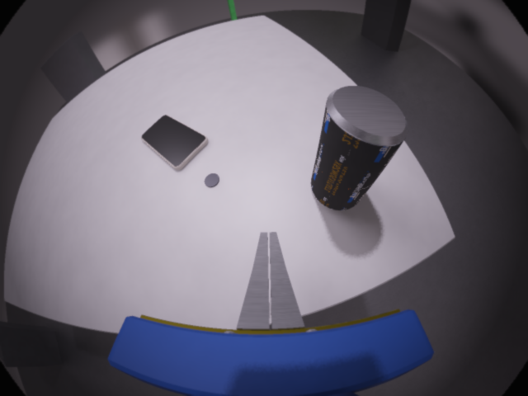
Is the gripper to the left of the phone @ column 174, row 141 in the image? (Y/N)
N

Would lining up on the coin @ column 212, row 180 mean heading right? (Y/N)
N

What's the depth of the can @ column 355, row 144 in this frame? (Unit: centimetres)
11.3 cm

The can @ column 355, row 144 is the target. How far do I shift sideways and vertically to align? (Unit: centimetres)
Right: 5.6 cm, up: 7.6 cm

